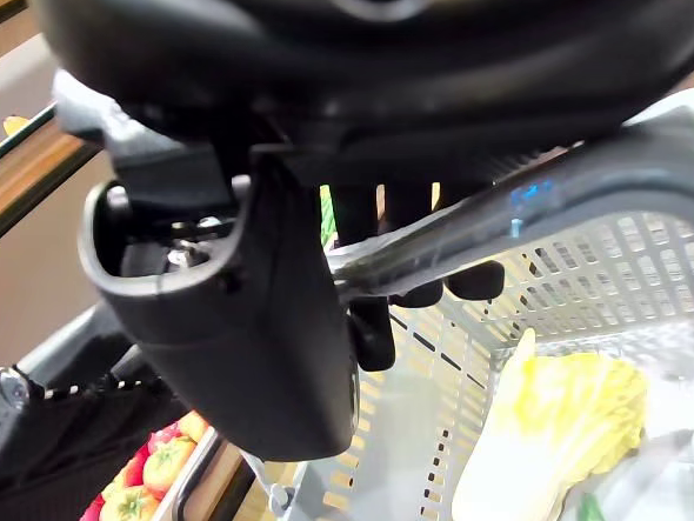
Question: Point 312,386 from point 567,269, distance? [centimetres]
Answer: 25.5 centimetres

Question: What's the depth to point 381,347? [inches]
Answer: 4.7 inches

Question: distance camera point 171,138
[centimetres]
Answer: 5.5 centimetres

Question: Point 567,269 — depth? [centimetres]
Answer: 26.0 centimetres

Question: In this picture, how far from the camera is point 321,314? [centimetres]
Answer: 7.2 centimetres

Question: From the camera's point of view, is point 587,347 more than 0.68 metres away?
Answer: no

